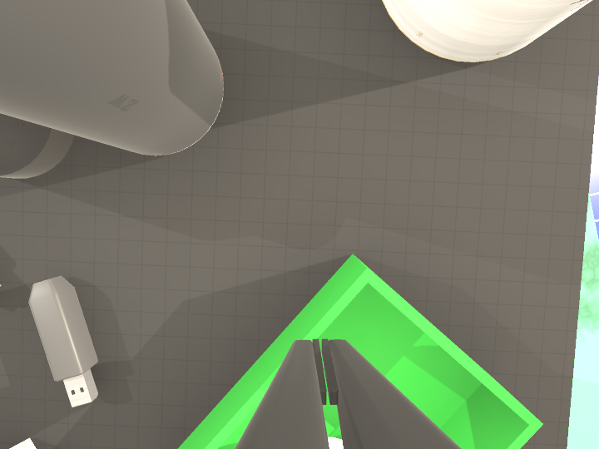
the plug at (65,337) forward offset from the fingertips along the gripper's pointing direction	26 millimeters
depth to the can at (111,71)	80 millimeters
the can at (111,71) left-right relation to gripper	Left
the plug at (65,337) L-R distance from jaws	93 millimeters to the left
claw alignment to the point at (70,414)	99 millimeters to the left and 48 millimeters down
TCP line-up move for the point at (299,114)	5 millimeters to the left and 72 millimeters up
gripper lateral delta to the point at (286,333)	11 millimeters to the left
